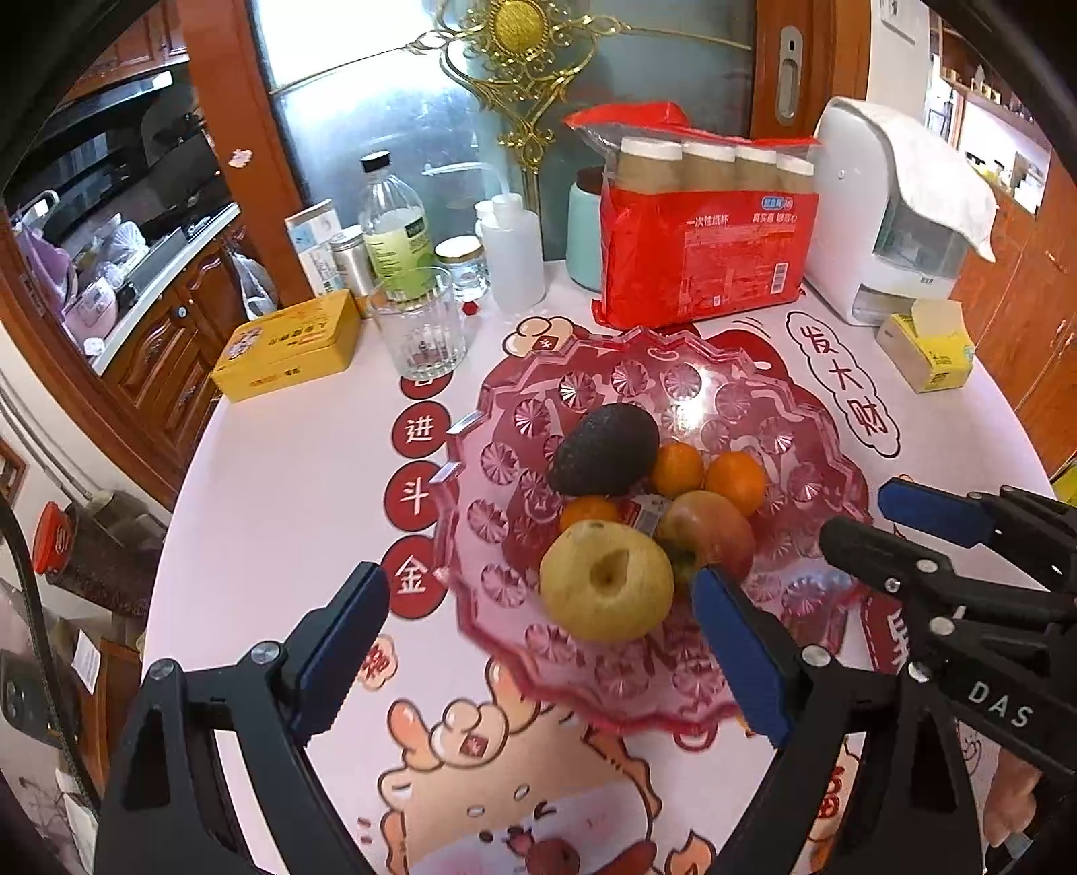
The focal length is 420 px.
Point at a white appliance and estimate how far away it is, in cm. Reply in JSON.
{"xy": [865, 262], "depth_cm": 32.2}
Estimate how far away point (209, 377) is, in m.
1.109
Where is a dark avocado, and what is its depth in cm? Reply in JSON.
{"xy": [611, 447], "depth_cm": 25.8}
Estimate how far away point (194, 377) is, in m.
1.033
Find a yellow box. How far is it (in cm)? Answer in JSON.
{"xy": [304, 341], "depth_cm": 38.0}
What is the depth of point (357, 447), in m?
0.350
